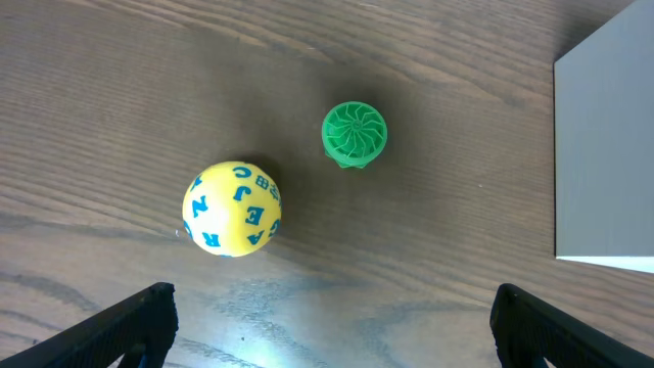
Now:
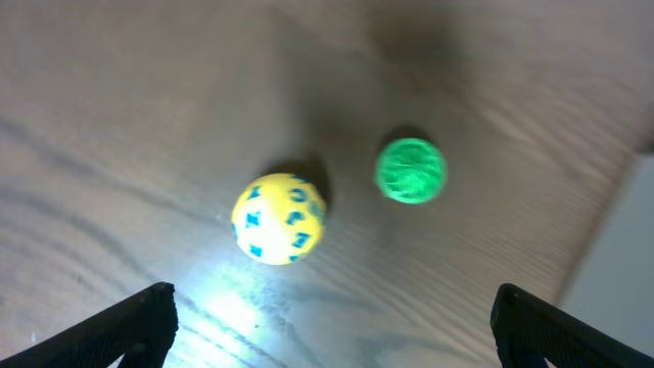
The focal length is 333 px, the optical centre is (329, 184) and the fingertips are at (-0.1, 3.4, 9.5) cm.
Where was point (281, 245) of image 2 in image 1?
[235, 225]
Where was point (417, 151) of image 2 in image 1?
[355, 111]
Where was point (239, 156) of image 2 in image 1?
[185, 166]
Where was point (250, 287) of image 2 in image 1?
[227, 298]
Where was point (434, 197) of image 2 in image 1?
[384, 148]
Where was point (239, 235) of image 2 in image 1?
[192, 229]
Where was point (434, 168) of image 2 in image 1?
[377, 121]
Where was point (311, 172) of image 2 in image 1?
[258, 162]
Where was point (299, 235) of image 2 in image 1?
[251, 210]
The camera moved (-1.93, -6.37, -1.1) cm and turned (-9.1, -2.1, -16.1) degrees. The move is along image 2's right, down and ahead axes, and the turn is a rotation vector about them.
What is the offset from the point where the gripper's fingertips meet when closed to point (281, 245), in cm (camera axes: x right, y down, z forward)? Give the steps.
Same point in image 1: (235, 225)
Lens distortion: small
Without the rotation = (235, 225) rotated by (9.1, 2.1, 16.1) degrees = (248, 147)
Disparity in y = 147 − 245 = -98 px
Pixels from centre = 147 − 184 = -37 px
Depth = (focal length × move down − pixels from centre × move ahead) ÷ disparity = (333 × (-6.37) − (-37) × (-1.1)) ÷ (-98) = (-2121.21 − 40.7) ÷ (-98) = -2161.91 ÷ (-98) = 22.1 cm
Right of the camera = (x − centre x) × depth ÷ focal length = (281 − 329) × 22.1 ÷ 333 = -3.2 cm
Down from the camera = (y − centre y) × depth ÷ focal length = (245 − 184) × 22.1 ÷ 333 = 4.0 cm
Offset = (right, down, depth) − fingertips = (-3.2, 4.0, 22.1) − (-0.1, 3.4, 9.5) = (-3.1, 0.6, 12.6) cm
Between the fingers? no
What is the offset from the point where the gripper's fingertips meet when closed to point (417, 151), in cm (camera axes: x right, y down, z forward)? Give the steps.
Same point in image 1: (355, 111)
Lens distortion: small
Without the rotation = (355, 111) rotated by (9.1, 2.1, 16.1) degrees = (397, 66)
Disparity in y = 66 − 151 = -85 px
Pixels from centre = 66 − 184 = -118 px
Depth = (focal length × move down − pixels from centre × move ahead) ÷ disparity = (333 × (-6.37) − (-118) × (-1.1)) ÷ (-85) = (-2121.21 − 129.8) ÷ (-85) = -2251.01 ÷ (-85) = 26.5 cm
Right of the camera = (x − centre x) × depth ÷ focal length = (417 − 329) × 26.5 ÷ 333 = 7.0 cm
Down from the camera = (y − centre y) × depth ÷ focal length = (151 − 184) × 26.5 ÷ 333 = -2.6 cm
Offset = (right, down, depth) − fingertips = (7.0, -2.6, 26.5) − (-0.1, 3.4, 9.5) = (7.1, -6.0, 17.0) cm
Between the fingers? no
